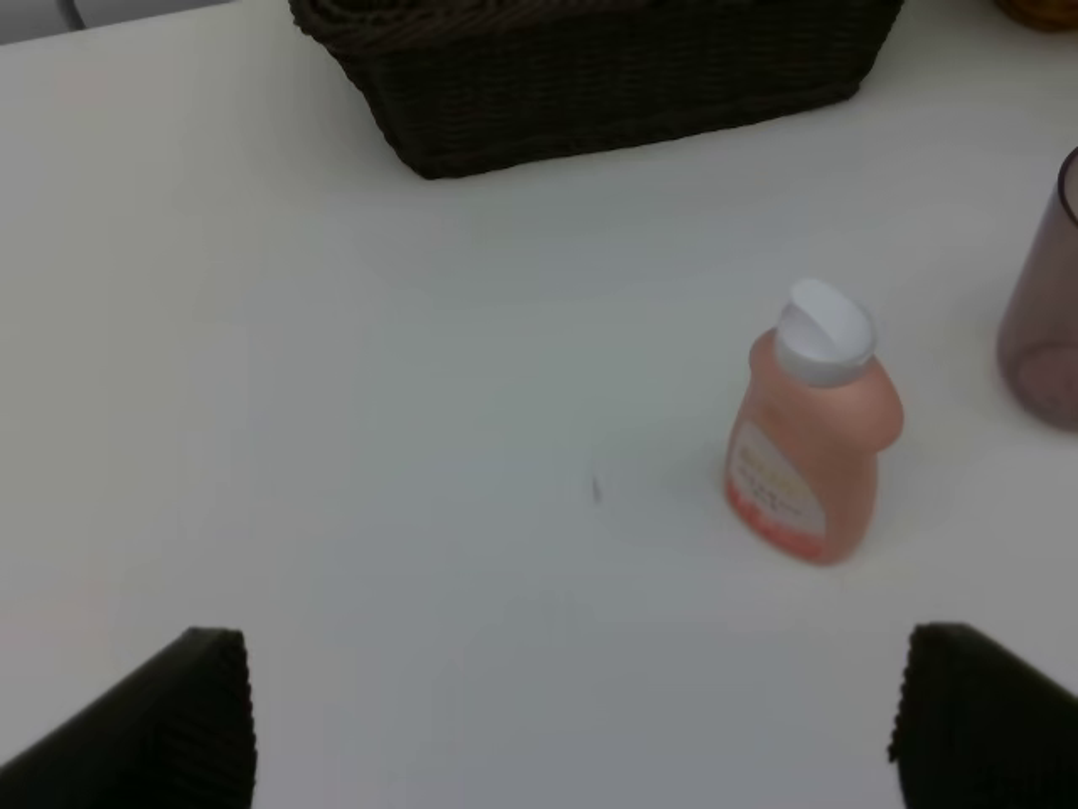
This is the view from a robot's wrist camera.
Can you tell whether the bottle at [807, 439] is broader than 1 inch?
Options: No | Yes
Yes
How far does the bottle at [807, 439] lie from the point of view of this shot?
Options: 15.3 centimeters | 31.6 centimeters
31.6 centimeters
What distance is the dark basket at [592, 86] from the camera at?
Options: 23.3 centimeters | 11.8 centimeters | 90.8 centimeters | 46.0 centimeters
46.0 centimeters
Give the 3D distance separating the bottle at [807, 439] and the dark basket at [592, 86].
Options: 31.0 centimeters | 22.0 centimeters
22.0 centimeters
